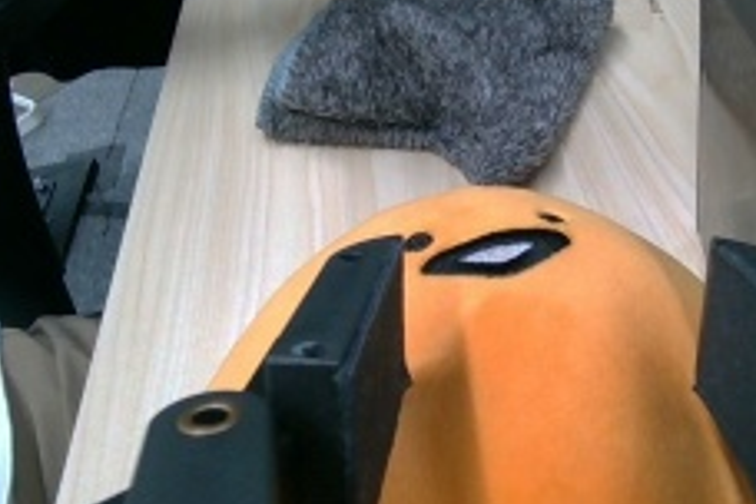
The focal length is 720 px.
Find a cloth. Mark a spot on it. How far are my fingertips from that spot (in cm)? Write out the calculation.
Where the fingertips would meet: pixel (541, 281), depth: about 11.2 cm
Cloth: pixel (442, 64), depth: about 29.4 cm
Forward = object depth - fingertip depth = 29.4 - 11.2 = 18.2 cm
Right of the fingertips: about -2.6 cm
Down from the fingertips: about -7.8 cm
Straight-line distance = sqrt(forward^2 + right^2 + down^2) = sqrt(18.2^2 + (-2.6)^2 + (-7.8)^2) = 20.0 cm
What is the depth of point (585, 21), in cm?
33.2
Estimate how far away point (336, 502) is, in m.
0.072
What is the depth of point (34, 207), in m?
0.500
